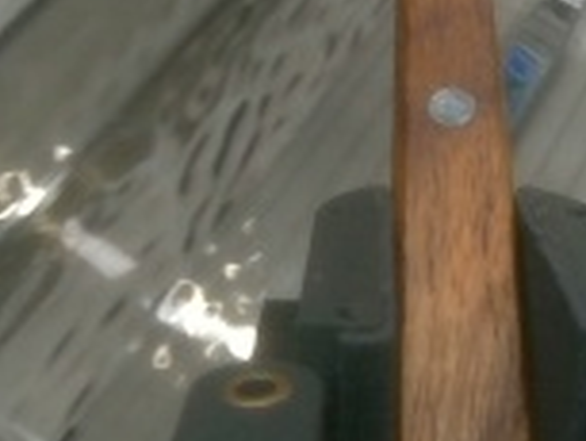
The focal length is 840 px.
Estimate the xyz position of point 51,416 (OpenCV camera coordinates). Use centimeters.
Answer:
(-5.5, 4.5, 19.9)

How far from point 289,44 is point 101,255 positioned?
73 mm

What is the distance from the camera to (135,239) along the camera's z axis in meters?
0.196

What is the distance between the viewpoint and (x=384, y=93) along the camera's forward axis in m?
0.254

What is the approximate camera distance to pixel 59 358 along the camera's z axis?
0.190 meters

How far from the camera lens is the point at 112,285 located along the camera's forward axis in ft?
0.647

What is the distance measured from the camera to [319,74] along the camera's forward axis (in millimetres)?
245

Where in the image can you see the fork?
(450, 124)

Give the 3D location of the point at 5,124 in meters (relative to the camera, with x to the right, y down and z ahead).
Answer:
(-0.062, -0.021, 0.188)

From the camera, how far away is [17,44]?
178 millimetres

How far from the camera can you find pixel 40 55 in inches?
7.34

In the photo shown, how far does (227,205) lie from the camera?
23.1 cm
